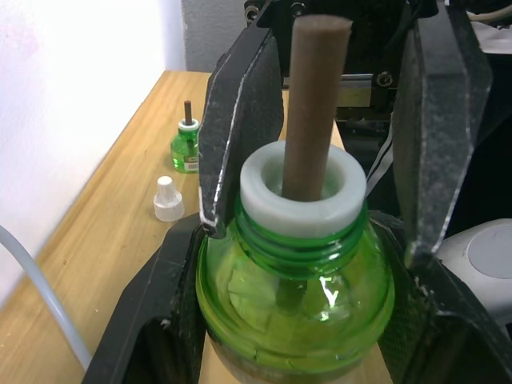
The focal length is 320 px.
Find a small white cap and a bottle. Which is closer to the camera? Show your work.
Small white cap: at (168, 202), depth ≈ 26.4 cm
Bottle: at (296, 290), depth ≈ 6.4 cm
Comparison: 6.4 < 26.4
Closer: bottle
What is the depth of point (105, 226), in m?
0.27
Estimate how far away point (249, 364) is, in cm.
6.4
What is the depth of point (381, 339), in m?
0.07
